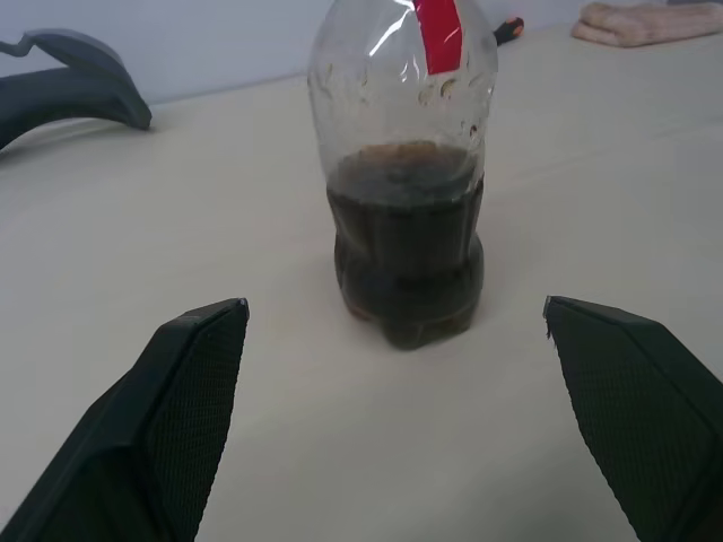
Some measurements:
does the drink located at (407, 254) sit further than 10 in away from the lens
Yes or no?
no
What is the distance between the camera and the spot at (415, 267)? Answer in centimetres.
16.6 cm
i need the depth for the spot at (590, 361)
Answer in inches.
3.3 in
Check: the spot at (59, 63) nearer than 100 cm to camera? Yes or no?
yes
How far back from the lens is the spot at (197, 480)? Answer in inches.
2.8 in
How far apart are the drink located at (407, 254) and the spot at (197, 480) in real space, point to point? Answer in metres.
0.108 m
